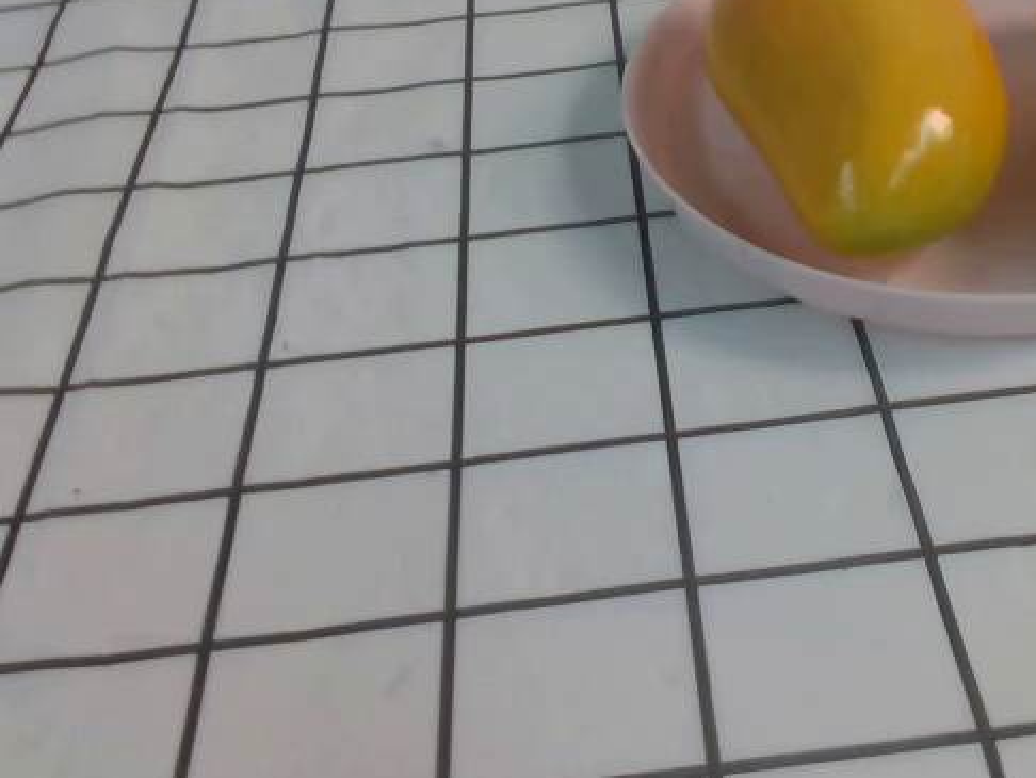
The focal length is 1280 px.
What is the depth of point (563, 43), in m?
0.413
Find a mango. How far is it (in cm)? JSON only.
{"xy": [849, 58], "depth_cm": 30.1}
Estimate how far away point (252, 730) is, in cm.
24.1
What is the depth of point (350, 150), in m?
0.379
